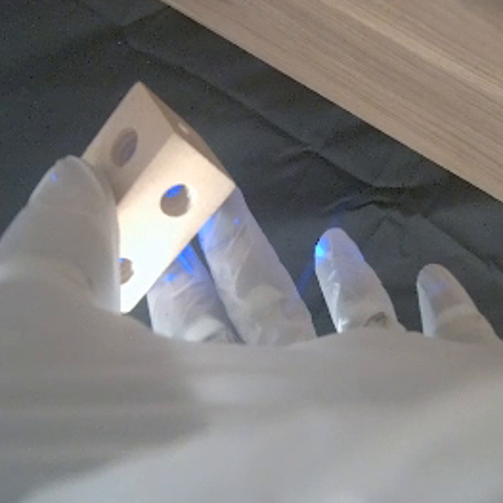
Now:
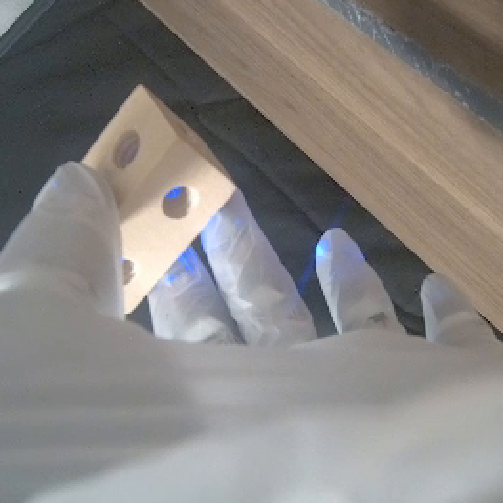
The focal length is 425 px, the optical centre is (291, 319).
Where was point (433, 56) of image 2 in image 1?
out of view
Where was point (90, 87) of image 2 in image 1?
[4, 34]
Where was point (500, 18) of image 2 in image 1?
out of view
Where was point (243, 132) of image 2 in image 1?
[179, 45]
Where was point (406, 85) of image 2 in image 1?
out of view
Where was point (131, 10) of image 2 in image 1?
out of view
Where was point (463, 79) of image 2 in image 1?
out of view
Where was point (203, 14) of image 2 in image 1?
out of view
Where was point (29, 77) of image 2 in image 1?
out of view
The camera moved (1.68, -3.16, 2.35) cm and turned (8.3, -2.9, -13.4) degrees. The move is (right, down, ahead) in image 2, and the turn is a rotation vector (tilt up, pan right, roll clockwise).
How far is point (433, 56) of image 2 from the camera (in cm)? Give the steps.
Same point in image 1: out of view, so can't triangulate
Depth ≈ 21.6 cm
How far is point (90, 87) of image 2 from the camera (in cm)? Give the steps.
Same point in image 1: (4, 34)
Lens distortion: small, but non-square pixels can throw off triangulation
Depth ≈ 63.9 cm
